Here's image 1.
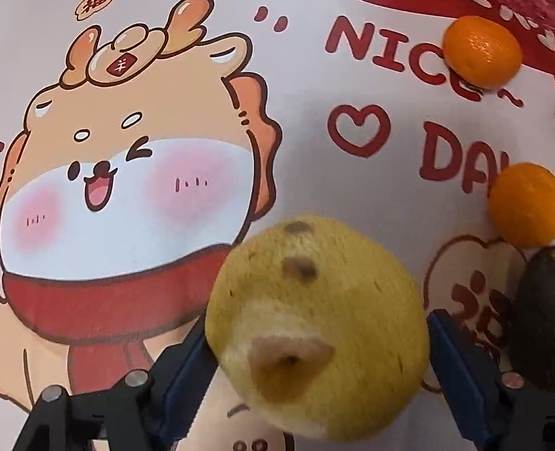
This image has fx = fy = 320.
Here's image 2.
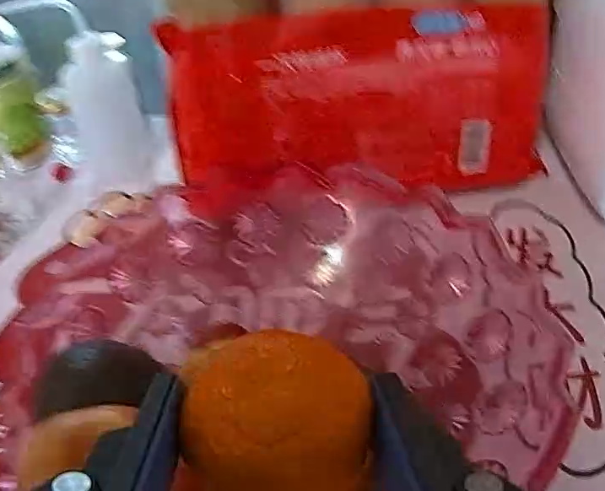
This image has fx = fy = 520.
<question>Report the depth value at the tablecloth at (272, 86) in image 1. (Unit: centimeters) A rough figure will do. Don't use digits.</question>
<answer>fifteen centimetres</answer>
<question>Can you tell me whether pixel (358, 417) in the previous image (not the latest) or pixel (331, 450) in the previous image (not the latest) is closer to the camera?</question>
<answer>pixel (358, 417) in the previous image (not the latest)</answer>
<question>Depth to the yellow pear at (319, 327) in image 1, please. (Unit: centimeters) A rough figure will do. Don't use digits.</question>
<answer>seven centimetres</answer>
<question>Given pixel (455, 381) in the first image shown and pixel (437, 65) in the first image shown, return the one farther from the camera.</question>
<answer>pixel (437, 65) in the first image shown</answer>
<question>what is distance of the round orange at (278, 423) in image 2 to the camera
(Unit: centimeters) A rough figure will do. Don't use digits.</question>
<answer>ten centimetres</answer>
